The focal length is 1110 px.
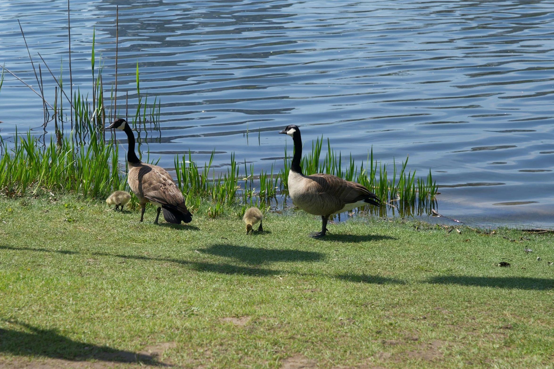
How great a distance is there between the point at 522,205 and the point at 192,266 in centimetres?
1232

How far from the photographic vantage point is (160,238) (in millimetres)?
16344

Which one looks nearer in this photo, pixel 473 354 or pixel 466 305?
pixel 473 354

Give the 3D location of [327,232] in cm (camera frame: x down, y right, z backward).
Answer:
(79, 83, -1808)

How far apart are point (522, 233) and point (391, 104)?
71.4 feet

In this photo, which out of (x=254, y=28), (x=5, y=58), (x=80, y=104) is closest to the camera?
(x=80, y=104)

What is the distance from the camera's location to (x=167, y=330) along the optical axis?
9805mm

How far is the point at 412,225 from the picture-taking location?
20.4 m

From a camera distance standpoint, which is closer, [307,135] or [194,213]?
[194,213]

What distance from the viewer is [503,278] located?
527 inches

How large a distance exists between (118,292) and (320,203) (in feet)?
21.7

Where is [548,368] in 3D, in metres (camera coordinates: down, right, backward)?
(1.47, 2.17, -8.83)

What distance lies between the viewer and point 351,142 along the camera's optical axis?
33031mm

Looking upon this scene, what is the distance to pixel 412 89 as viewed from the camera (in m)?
44.0

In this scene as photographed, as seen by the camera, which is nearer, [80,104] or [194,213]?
[194,213]

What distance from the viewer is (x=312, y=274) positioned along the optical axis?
43.8 feet

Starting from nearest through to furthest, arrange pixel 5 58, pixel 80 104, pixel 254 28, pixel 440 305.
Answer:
1. pixel 440 305
2. pixel 80 104
3. pixel 5 58
4. pixel 254 28

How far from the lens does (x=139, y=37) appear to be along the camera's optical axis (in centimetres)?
6694

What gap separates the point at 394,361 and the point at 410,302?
248 centimetres

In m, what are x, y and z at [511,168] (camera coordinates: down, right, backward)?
(-0.43, 6.06, -28.66)

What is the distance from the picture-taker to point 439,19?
72.8 metres

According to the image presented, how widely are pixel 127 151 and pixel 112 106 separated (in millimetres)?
2034

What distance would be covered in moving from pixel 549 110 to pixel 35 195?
2127 cm
